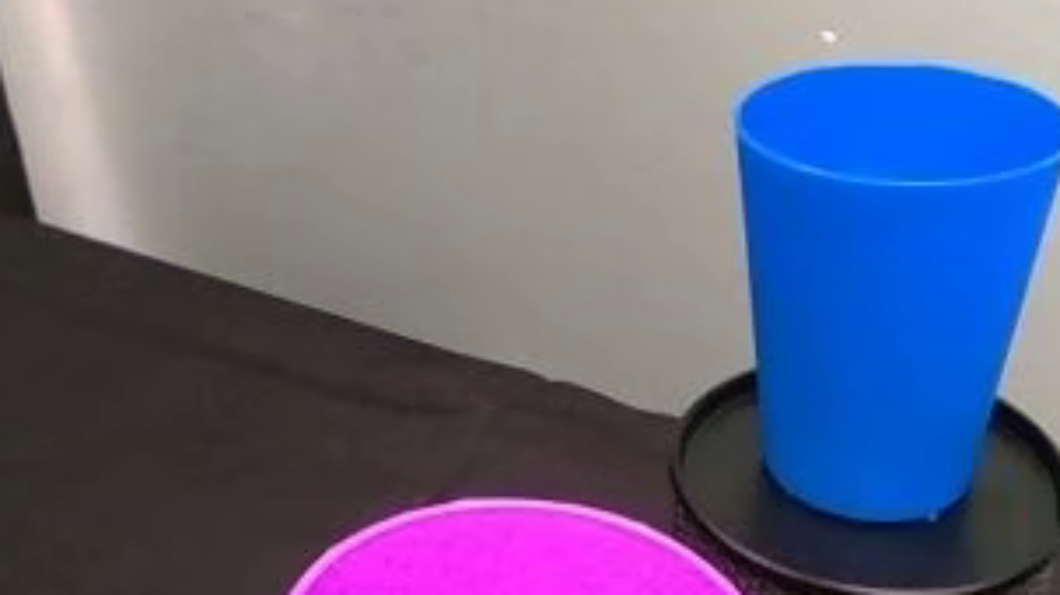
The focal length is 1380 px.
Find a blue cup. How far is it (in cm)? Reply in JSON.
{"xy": [897, 187], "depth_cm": 24.1}
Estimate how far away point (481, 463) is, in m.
0.47
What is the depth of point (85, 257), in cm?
62.0
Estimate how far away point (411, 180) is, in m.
0.90
